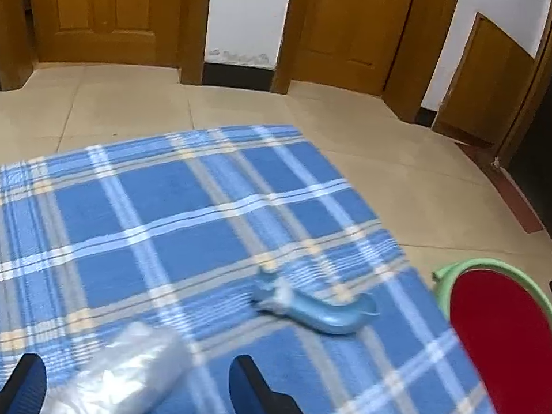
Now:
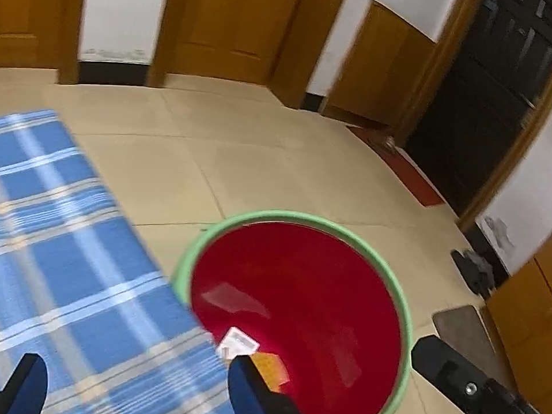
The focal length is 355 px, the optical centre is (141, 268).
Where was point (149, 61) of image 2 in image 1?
[273, 66]
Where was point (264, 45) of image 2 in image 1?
[378, 55]
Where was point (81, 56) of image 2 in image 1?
[206, 57]
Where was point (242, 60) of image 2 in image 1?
[357, 69]
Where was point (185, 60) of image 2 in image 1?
[304, 67]
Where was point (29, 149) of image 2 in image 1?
[299, 173]
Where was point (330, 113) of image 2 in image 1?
[441, 129]
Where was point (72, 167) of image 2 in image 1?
[351, 203]
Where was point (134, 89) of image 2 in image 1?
[260, 94]
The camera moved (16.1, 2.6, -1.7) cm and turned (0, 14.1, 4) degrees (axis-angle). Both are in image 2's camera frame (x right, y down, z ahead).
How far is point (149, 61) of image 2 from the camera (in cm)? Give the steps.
In image 1: (273, 66)
Lens distortion: too large to triangulate
Estimated depth ≈ 155.8 cm
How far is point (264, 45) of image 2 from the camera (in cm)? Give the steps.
In image 1: (378, 55)
Lens distortion: too large to triangulate
Estimated depth ≈ 178.6 cm
